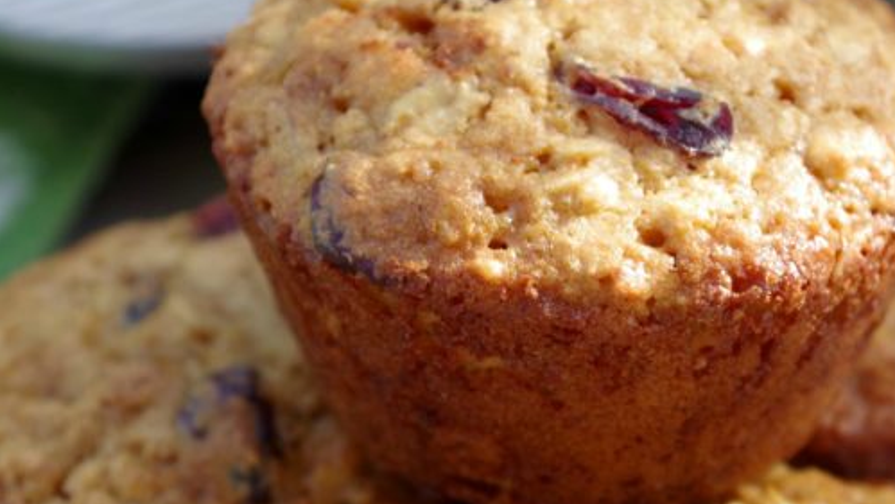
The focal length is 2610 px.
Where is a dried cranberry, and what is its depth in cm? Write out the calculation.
Pixel: (655, 110)
Edges: (560, 74), (732, 139)
Apparent span = √((732 - 560)² + (139 - 74)²) = 184 px
Physical span ≈ 1.7 cm
Distance from the camera = focal length · physical span / apparent span = 2610 · 1.7 / 184 = 24.1 cm
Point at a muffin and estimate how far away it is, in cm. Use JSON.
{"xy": [582, 194], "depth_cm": 24.2}
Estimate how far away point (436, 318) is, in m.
0.241
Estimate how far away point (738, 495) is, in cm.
26.7
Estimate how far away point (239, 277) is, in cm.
29.1
